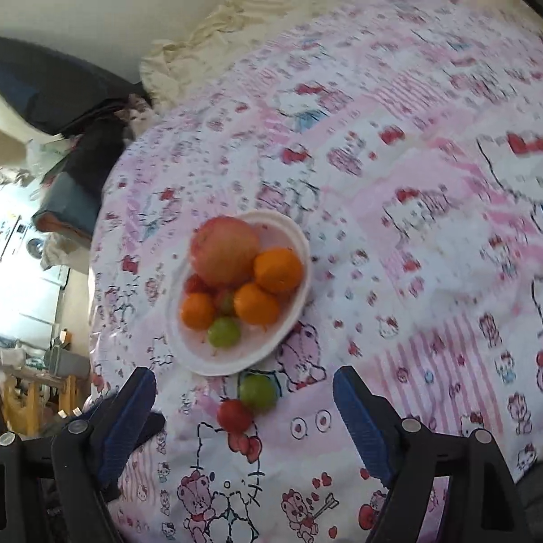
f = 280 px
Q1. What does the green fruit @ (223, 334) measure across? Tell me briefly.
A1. For the green fruit @ (223, 334), the width is 3.4 centimetres.

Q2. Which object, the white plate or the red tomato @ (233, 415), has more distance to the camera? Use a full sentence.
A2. Between the white plate and the red tomato @ (233, 415), the more distant from the lens is the white plate.

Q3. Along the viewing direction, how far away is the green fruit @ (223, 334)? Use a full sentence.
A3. The photo places the green fruit @ (223, 334) at a depth of 28.1 centimetres.

